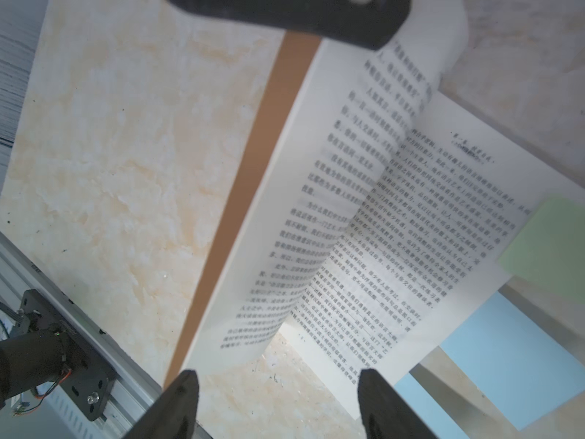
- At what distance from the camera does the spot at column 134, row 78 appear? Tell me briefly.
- I'd estimate 0.290 meters.
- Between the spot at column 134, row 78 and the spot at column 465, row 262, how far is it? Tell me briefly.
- Around 0.381 meters, point to point.
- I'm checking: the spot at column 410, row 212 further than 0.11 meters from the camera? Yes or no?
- Yes.
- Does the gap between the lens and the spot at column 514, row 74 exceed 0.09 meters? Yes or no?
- Yes.
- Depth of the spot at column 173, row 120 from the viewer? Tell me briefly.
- Close to 0.270 meters.
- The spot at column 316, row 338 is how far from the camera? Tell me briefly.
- I'd estimate 0.211 meters.
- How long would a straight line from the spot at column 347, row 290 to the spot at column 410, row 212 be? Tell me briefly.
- 0.075 meters
